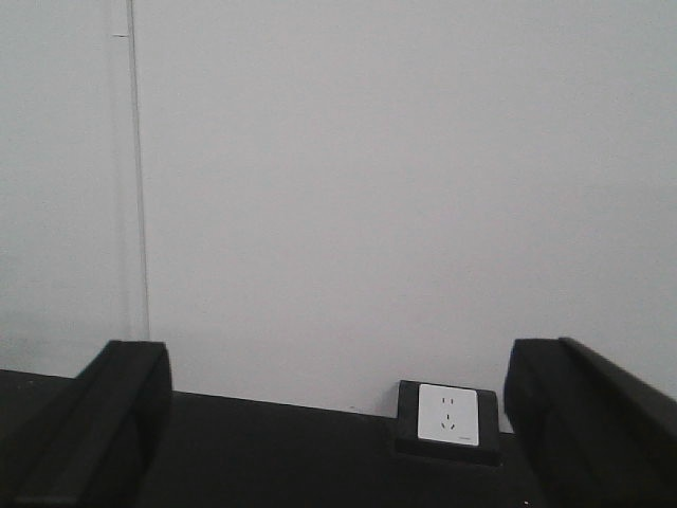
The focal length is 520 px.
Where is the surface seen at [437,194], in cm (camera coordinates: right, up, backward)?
(14.3, 6.5, -75.7)

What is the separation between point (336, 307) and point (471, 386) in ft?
0.790

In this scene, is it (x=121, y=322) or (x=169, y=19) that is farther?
(x=121, y=322)

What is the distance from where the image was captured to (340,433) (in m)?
0.800

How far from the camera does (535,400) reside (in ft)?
0.328

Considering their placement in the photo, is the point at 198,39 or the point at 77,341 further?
the point at 77,341

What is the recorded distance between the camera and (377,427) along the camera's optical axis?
0.820m

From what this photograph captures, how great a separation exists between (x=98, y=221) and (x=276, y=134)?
0.329m

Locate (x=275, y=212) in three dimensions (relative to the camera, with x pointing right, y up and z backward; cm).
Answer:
(-9.6, 4.1, -80.2)

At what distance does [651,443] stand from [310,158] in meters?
0.719

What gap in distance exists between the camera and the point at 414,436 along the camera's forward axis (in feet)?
2.474

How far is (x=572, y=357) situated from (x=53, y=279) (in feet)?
3.098

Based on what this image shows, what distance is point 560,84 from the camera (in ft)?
2.299

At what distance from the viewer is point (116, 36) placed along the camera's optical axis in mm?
776

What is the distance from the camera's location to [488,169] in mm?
739

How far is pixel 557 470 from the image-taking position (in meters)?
0.089

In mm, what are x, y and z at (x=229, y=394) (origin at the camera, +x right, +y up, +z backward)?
(-184, -262, -886)

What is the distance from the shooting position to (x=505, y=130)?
72.4 cm

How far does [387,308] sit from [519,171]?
27.8 cm

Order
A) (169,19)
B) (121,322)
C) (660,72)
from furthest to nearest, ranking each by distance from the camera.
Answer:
1. (121,322)
2. (169,19)
3. (660,72)

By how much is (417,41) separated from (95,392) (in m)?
0.706

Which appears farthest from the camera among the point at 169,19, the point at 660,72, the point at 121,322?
the point at 121,322

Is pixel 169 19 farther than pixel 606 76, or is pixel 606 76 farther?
pixel 169 19
